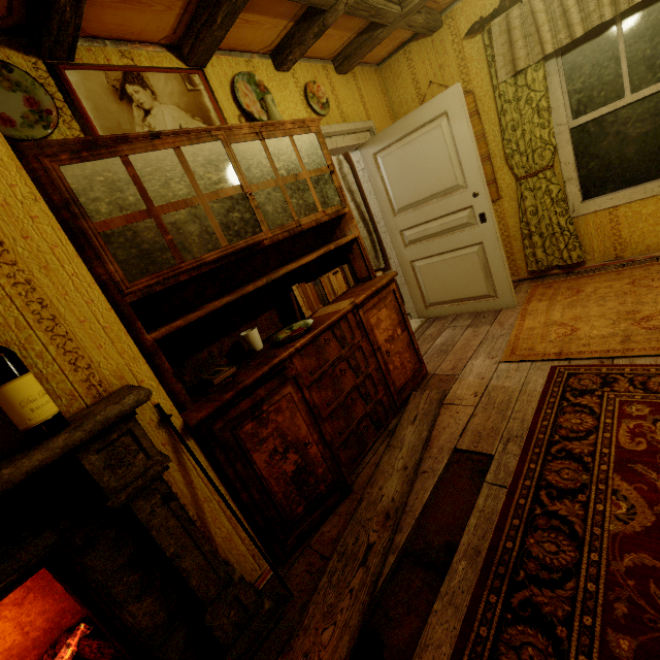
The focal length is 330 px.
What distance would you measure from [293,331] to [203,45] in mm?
1906

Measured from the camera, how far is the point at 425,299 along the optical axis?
3959 mm

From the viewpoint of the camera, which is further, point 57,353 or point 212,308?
point 212,308

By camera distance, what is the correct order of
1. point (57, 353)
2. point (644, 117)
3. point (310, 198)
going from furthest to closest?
point (644, 117)
point (310, 198)
point (57, 353)

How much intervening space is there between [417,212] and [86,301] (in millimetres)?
3114

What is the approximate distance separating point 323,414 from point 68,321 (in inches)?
52.3

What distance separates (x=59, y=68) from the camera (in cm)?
172

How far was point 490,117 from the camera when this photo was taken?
3.43m

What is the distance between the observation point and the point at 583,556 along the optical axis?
1.24 metres

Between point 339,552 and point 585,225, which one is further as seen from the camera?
point 585,225

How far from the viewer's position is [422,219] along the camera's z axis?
3494 millimetres

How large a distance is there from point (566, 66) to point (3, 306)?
441cm

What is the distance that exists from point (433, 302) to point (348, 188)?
2.09 m

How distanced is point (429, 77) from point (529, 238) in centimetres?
207

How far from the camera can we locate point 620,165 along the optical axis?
10.1 ft

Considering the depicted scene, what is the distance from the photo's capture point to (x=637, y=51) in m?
2.71

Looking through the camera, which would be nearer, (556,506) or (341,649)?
(341,649)

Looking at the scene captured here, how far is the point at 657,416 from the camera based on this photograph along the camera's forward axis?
165cm

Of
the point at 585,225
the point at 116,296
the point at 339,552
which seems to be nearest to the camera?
the point at 116,296

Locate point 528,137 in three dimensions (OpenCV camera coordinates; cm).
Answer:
(195, -189, 324)

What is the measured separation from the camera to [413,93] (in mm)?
3760

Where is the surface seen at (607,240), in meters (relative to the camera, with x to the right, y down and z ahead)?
(2.79, -0.90, 3.32)

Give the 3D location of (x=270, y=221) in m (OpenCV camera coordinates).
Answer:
(-0.37, -0.67, 2.04)
